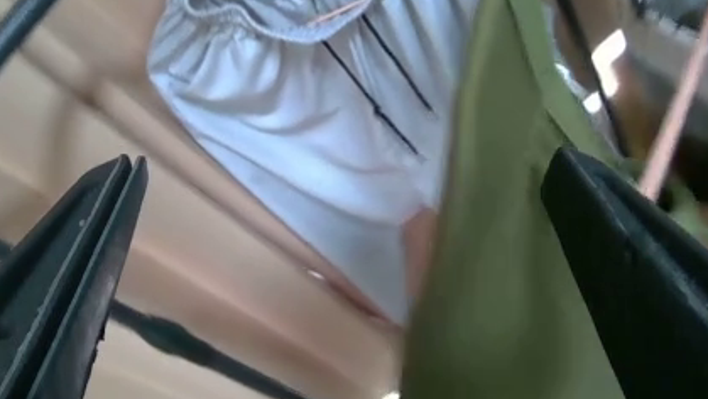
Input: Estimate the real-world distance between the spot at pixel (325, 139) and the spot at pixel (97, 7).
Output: 340 millimetres
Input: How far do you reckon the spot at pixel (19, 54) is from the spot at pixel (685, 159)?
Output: 1268 millimetres
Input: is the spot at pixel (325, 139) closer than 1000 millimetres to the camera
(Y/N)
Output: Y
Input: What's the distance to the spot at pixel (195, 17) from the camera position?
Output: 579 millimetres
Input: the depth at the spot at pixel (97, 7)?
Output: 612 millimetres
